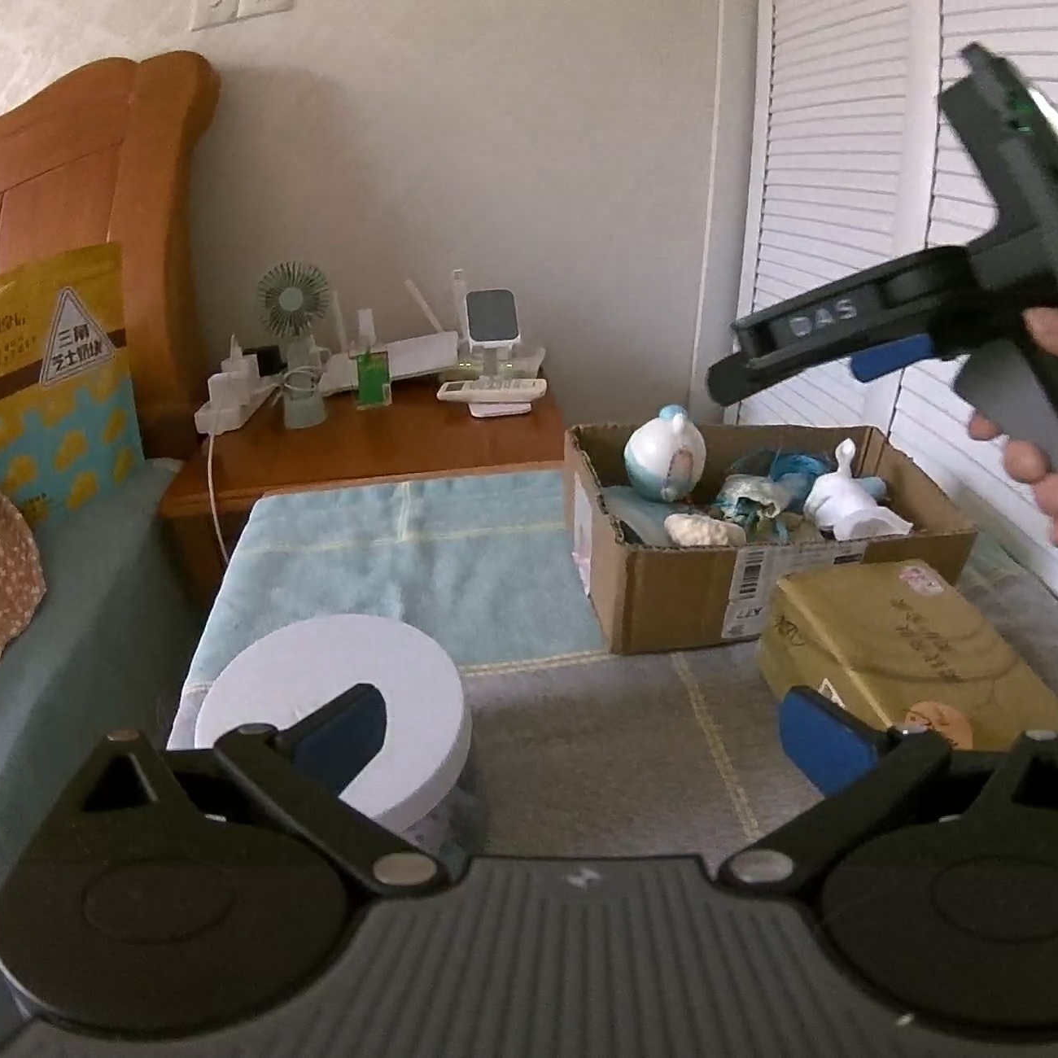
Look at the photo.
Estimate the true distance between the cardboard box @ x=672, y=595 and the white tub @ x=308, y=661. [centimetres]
approx. 15.9 cm

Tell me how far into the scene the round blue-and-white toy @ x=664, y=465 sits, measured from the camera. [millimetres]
approx. 328 mm

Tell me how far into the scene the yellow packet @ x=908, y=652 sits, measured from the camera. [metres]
approx. 0.214 m

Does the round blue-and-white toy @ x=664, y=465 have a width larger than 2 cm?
yes

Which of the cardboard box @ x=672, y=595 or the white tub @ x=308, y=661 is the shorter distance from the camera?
the white tub

